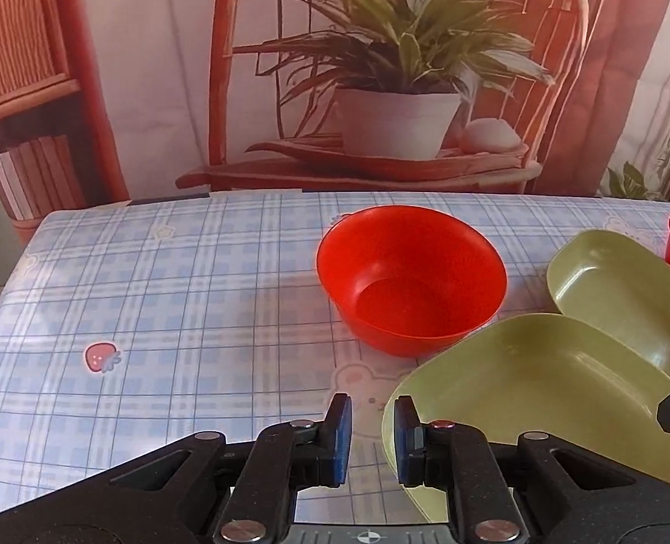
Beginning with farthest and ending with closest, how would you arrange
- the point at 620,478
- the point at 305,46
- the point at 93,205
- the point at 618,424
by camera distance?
1. the point at 93,205
2. the point at 305,46
3. the point at 618,424
4. the point at 620,478

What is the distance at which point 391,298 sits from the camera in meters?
0.300

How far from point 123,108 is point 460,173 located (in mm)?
407

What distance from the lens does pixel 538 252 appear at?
0.347 metres

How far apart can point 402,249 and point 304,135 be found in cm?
22.9

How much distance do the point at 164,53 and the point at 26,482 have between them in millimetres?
393

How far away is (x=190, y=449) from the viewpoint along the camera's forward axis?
0.278 ft

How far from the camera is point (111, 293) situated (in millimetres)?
307

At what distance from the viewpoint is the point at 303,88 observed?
42.3 cm

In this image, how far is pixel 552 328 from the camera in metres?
0.232

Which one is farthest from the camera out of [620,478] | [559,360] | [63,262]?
[63,262]

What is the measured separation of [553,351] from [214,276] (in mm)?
244

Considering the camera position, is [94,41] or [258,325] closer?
[258,325]

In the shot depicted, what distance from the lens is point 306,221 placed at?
1.216ft

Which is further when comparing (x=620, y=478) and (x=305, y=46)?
(x=305, y=46)

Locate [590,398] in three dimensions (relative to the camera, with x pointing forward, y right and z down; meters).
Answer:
(0.213, 0.150, 0.073)

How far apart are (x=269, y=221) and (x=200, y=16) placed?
221mm

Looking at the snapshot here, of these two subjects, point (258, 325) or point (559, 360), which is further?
point (258, 325)

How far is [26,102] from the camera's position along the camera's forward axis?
0.363 metres

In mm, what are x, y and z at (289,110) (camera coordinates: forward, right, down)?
(442, -50, -174)

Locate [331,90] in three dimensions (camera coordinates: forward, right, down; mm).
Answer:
(428, -6, -192)

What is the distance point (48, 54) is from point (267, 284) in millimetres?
351

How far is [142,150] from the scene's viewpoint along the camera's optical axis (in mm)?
443
